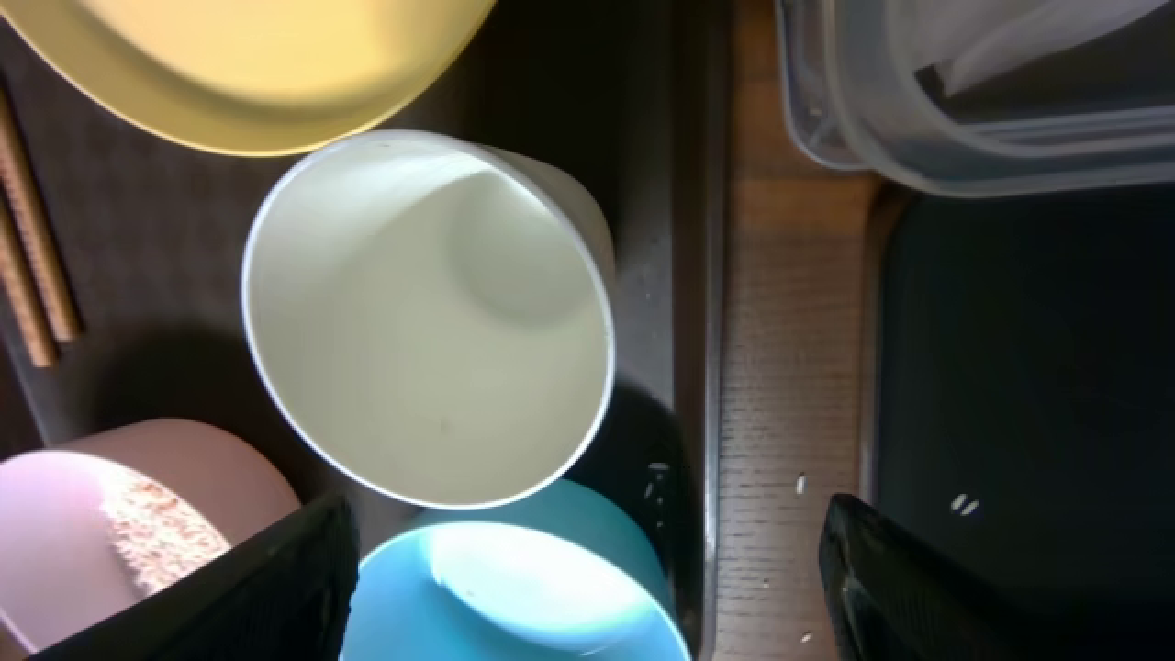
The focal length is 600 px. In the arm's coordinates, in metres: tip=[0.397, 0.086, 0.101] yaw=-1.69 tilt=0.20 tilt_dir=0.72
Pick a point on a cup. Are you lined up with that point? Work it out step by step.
Cup: pixel (432, 313)
Where the gripper would land: (633, 340)
Offset right in the image ≈ -0.059 m
Offset up in the image ≈ 0.013 m
Image right, in the arm's axes = (cos(yaw), sin(yaw)) = (cos(-1.69), sin(-1.69)) = (-0.119, -0.993)
Image up, in the arm's axes = (-sin(yaw), cos(yaw)) = (0.993, -0.119)
Move = offset right × image right + offset up × image up = -0.059 × (-0.119, -0.993) + 0.013 × (0.993, -0.119) = (0.020, 0.057) m
New position = tip + move = (0.397, 0.086) + (0.020, 0.057) = (0.417, 0.143) m
Length of the move = √(0.020² + 0.057²) = 0.060 m
Lined up (within 0.02 m)? 0.060 ≥ 0.02, so no
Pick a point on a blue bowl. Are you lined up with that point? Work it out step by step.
Blue bowl: pixel (516, 597)
Where the gripper would land: (633, 340)
Offset right in the image ≈ -0.044 m
Offset up in the image ≈ -0.112 m
Image right, in the arm's axes = (cos(yaw), sin(yaw)) = (cos(-1.69), sin(-1.69)) = (-0.119, -0.993)
Image up, in the arm's axes = (-sin(yaw), cos(yaw)) = (0.993, -0.119)
Move = offset right × image right + offset up × image up = -0.044 × (-0.119, -0.993) + (-0.112) × (0.993, -0.119) = (-0.106, 0.057) m
New position = tip + move = (0.397, 0.086) + (-0.106, 0.057) = (0.291, 0.143) m
Length of the move = √((-0.106)² + 0.057²) = 0.120 m
Lined up (within 0.02 m)? 0.120 ≥ 0.02, so no
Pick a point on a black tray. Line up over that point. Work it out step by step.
Black tray: pixel (1029, 369)
Where the gripper would land: (633, 340)
Offset right in the image ≈ 0.120 m
Offset up in the image ≈ -0.003 m
Image right, in the arm's axes = (cos(yaw), sin(yaw)) = (cos(-1.69), sin(-1.69)) = (-0.119, -0.993)
Image up, in the arm's axes = (-sin(yaw), cos(yaw)) = (0.993, -0.119)
Move = offset right × image right + offset up × image up = 0.120 × (-0.119, -0.993) + (-0.003) × (0.993, -0.119) = (-0.017, -0.119) m
New position = tip + move = (0.397, 0.086) + (-0.017, -0.119) = (0.380, -0.033) m
Length of the move = √((-0.017)² + (-0.119)²) = 0.120 m
Lined up to begin with (within 0.02 m)? 0.120 ≥ 0.02, so no
